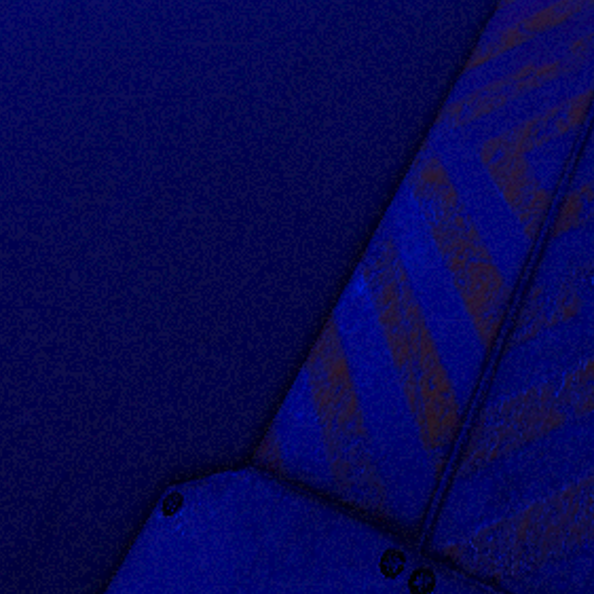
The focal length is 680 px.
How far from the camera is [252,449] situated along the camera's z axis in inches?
56.2

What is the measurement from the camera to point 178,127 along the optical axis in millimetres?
2152

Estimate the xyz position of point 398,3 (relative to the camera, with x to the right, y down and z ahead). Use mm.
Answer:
(317, -917, 1990)

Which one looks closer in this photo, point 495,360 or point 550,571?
point 550,571

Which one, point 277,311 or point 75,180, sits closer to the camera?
point 277,311

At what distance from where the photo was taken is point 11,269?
2.13 m

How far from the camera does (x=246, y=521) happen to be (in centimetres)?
132

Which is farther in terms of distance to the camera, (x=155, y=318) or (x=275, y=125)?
(x=275, y=125)

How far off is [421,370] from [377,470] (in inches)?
7.7

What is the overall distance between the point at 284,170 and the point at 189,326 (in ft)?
1.57

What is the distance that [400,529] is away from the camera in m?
1.17

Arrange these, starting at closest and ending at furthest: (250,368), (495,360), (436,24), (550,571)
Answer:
(550,571) → (495,360) → (250,368) → (436,24)

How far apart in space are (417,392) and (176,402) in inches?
22.4

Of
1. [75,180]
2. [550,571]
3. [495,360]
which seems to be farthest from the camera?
[75,180]

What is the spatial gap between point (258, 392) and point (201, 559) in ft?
1.06

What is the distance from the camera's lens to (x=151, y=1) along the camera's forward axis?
2.72m

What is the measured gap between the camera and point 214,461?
146 centimetres

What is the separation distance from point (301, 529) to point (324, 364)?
310 mm

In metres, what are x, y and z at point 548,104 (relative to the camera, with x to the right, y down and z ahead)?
(0.59, -0.45, 1.47)

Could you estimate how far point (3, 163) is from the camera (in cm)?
250

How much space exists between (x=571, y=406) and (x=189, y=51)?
1.84 meters

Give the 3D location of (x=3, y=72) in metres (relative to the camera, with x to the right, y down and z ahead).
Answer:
(-1.16, -0.93, 2.92)

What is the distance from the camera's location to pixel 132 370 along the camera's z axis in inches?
66.8
